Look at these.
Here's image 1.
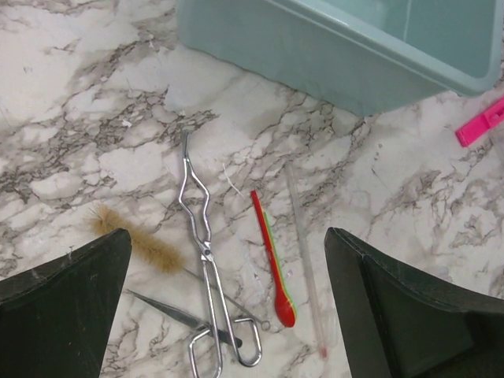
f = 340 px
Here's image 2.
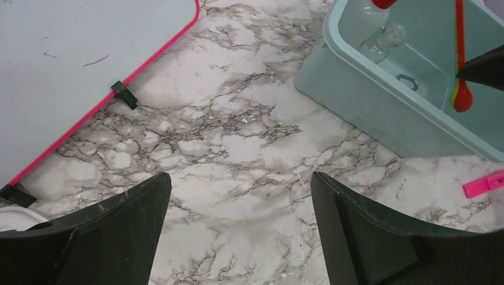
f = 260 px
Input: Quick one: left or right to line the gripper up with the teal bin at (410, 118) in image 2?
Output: right
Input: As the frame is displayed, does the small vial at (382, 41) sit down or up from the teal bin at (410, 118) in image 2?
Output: up
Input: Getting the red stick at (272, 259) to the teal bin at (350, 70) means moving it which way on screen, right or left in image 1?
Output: right
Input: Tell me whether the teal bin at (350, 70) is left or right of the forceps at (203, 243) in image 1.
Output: right
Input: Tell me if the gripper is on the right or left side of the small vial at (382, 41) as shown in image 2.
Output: left
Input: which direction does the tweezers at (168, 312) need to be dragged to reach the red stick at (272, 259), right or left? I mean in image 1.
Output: right
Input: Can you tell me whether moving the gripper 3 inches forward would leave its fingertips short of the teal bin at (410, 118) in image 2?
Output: yep
